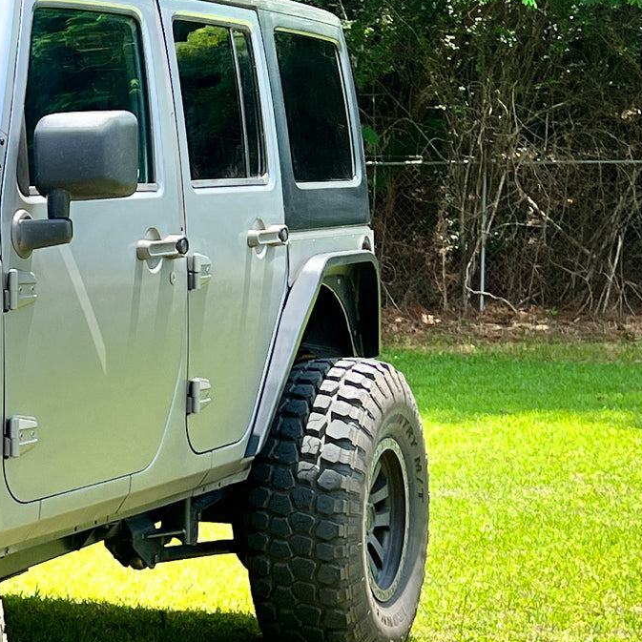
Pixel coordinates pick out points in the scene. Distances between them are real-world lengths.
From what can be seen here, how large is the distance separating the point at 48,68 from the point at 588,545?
4.14 metres

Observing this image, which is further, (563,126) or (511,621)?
(563,126)

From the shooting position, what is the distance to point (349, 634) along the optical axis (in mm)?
5220

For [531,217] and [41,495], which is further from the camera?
[531,217]

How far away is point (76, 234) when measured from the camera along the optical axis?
156 inches

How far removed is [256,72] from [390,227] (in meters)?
11.9

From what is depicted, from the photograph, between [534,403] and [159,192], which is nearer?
[159,192]

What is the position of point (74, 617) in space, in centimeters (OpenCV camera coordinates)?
(-95, 114, 612)

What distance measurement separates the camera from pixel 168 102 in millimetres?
4588

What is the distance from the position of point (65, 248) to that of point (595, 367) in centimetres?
1053

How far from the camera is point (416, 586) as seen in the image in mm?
5801

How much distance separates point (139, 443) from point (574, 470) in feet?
17.5

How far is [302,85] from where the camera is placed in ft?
18.8

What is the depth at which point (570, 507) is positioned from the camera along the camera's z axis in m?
8.18

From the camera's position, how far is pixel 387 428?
5566 millimetres

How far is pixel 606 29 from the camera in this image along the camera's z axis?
16.4 meters

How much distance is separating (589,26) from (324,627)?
12058 millimetres

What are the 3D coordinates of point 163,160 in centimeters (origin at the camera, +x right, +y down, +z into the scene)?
(-45, -45, 450)

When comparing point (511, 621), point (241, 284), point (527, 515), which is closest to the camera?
point (241, 284)

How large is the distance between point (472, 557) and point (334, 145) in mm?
2129

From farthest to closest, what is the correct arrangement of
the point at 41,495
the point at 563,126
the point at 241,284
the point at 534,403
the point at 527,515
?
the point at 563,126 → the point at 534,403 → the point at 527,515 → the point at 241,284 → the point at 41,495

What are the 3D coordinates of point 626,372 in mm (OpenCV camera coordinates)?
(2583, 436, 13613)

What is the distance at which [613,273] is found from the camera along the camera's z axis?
54.7 feet
